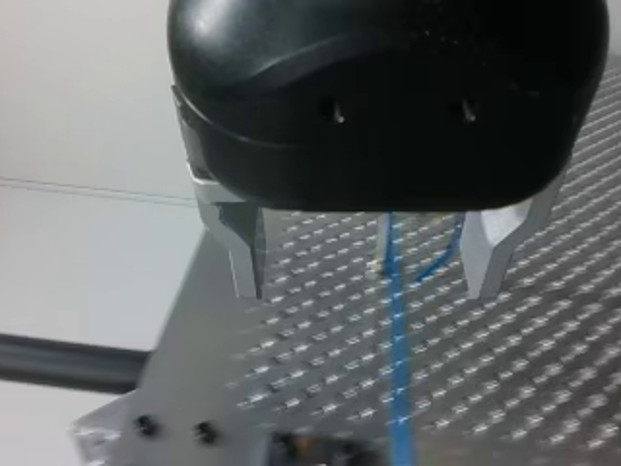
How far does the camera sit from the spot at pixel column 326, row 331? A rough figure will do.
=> Its depth is about 36 centimeters.
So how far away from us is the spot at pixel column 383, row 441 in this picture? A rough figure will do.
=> It's roughly 30 centimeters from the lens.
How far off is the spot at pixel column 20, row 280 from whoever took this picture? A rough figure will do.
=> Maybe 136 centimeters.
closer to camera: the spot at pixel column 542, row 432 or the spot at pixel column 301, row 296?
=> It's the spot at pixel column 542, row 432.
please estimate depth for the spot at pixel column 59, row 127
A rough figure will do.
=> Its depth is about 153 centimeters.
